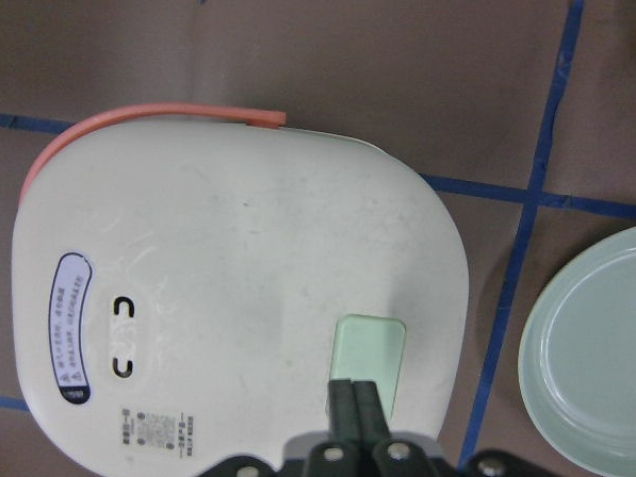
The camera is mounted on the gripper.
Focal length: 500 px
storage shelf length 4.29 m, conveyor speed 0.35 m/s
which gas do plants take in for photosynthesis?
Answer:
Carbon dioxide
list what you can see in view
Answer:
A white rounded appliance with a pinkish-red handle and a mint green button, a pale green dish, blue tape lines on a brown surface, and part of a black gripper.
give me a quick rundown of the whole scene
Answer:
A white rounded appliance with a printed label and a mint green button fills most of the left and centre, seen from above. A pale green dish sits to its right, and blue tape lines cross the brown surface underneath. The black gripper pokes in at the bottom.
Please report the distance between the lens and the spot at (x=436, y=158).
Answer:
approx. 351 mm
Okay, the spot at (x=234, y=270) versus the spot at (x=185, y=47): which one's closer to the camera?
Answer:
the spot at (x=234, y=270)
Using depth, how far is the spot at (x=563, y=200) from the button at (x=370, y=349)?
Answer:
approx. 236 mm
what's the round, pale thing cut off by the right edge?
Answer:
It looks like a pale green plate or shallow dish.
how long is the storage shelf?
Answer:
The storage shelf is 4.29 m long.
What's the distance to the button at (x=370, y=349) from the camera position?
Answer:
approx. 185 mm
